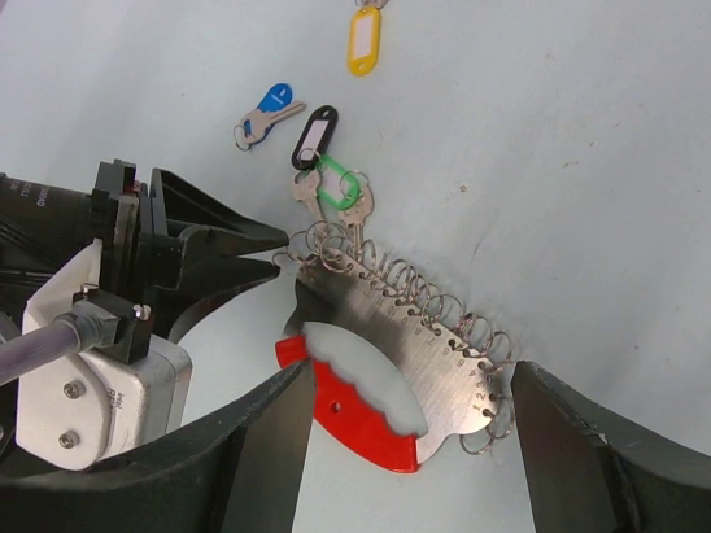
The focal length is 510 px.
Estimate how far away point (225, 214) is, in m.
0.288
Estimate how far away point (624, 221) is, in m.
0.251
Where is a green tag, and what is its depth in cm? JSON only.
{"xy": [340, 188], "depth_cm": 31.7}
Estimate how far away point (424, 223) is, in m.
0.294
